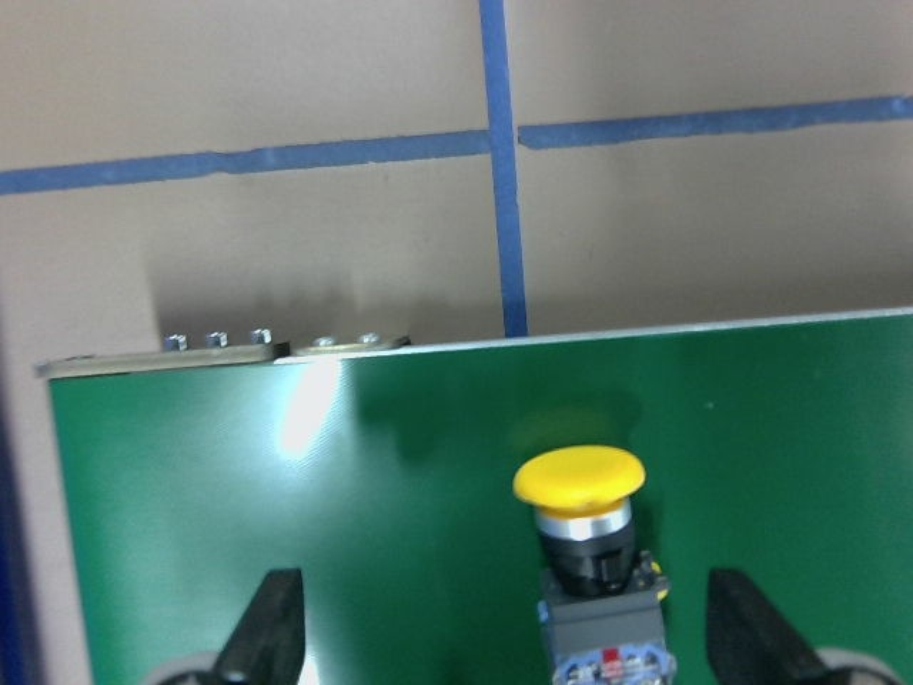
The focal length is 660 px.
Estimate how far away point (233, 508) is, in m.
0.22
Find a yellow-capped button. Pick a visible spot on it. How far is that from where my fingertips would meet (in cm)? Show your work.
Where the fingertips would meet: pixel (511, 582), depth ≈ 16.0 cm
Yellow-capped button: pixel (585, 478), depth ≈ 20.8 cm
Forward = object depth - fingertip depth = 20.8 - 16.0 = 4.8 cm
Right of the fingertips ≈ 2.7 cm
Down from the fingertips ≈ -1.5 cm
Distance = sqrt(forward^2 + right^2 + down^2) = sqrt(4.8^2 + 2.7^2 + (-1.5)^2) = 5.7 cm
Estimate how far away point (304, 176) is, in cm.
28.2
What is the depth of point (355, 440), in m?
0.22
